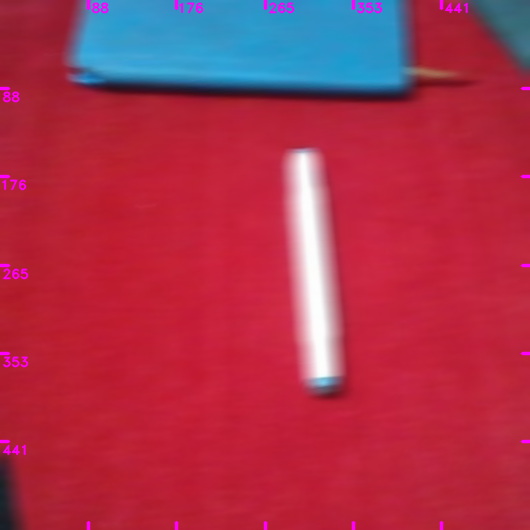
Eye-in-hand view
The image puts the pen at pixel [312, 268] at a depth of 36.5 centimetres.
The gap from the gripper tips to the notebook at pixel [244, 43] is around 39.2 centimetres.
